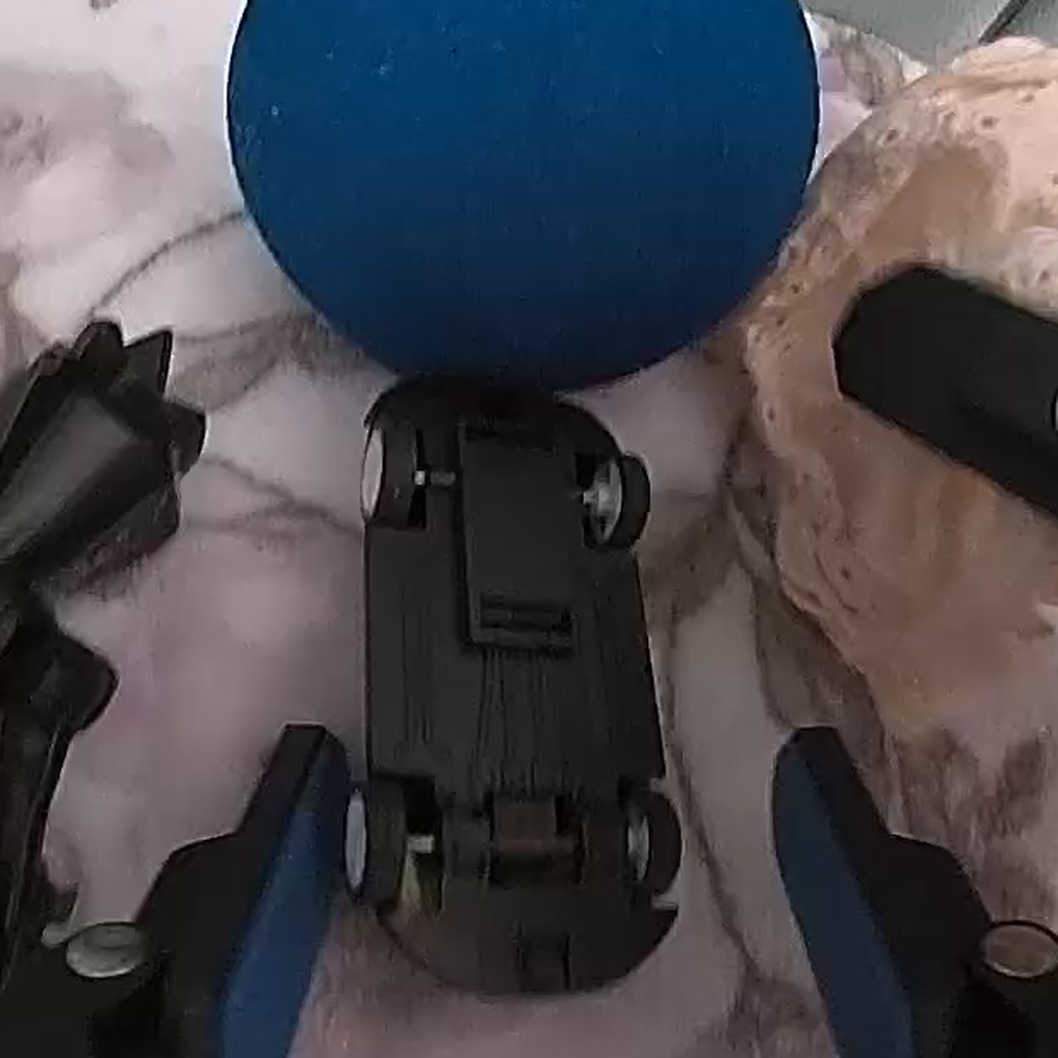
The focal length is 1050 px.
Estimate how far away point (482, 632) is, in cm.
12.7
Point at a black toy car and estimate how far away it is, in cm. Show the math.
Position in the image: (512, 678)
Edge pixels: (363, 686), (657, 696)
Apparent span = √((657 - 363)² + (696 - 686)²) = 294 px
Physical span ≈ 3.7 cm
Distance = focal length · physical span / apparent span = 1050 · 3.7 / 294 = 13.2 cm
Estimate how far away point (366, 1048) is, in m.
0.112
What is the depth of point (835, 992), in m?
0.092
